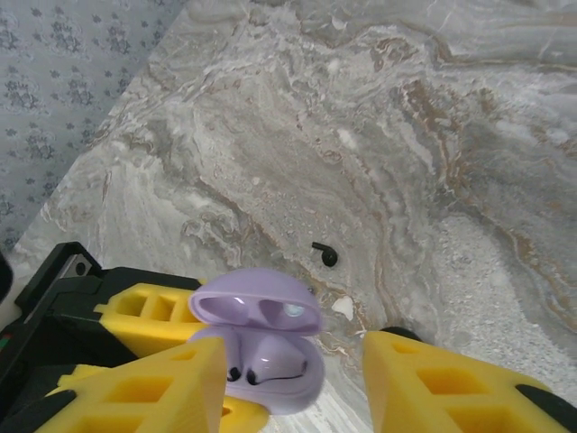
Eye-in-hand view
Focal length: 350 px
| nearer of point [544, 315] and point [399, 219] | point [544, 315] |
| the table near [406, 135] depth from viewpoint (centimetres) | 35.6 |
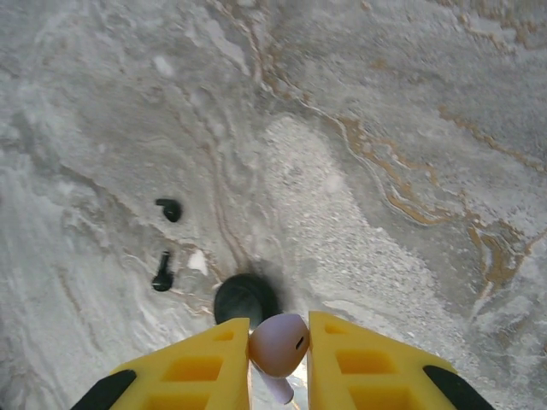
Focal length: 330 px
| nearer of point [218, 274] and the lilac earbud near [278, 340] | lilac earbud near [278, 340] |
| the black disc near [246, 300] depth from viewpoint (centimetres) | 21.5 |
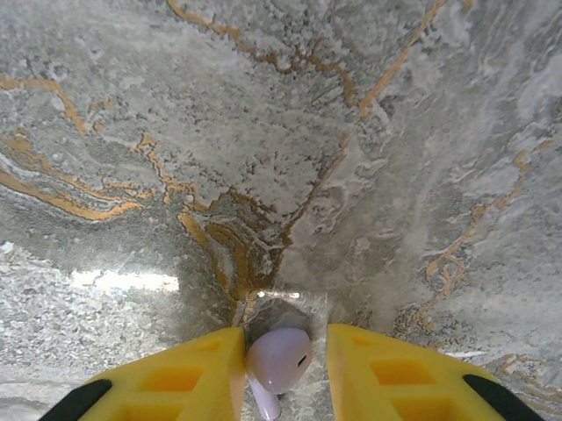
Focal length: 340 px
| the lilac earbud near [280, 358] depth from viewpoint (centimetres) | 8.3 |
